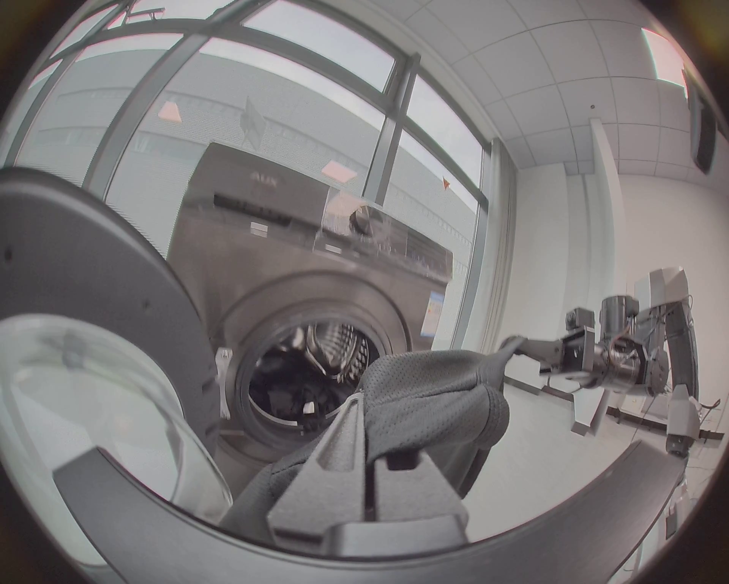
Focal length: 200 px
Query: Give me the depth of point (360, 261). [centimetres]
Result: 35.7 cm.
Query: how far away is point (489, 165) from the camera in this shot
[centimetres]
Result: 189.8 cm.
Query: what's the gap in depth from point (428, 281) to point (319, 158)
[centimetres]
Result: 58.9 cm.
